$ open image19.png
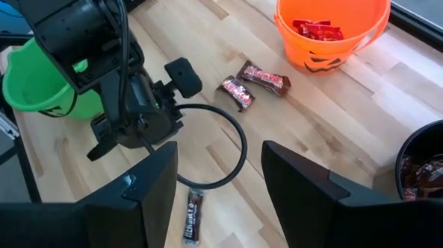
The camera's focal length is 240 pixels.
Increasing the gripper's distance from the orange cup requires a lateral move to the left.
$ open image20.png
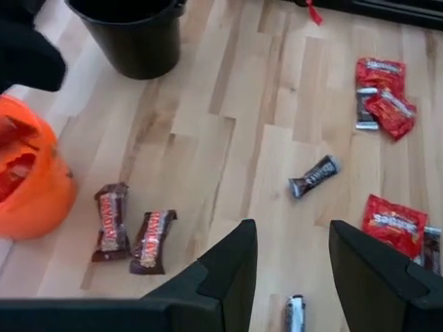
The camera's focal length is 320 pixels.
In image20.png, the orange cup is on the left.
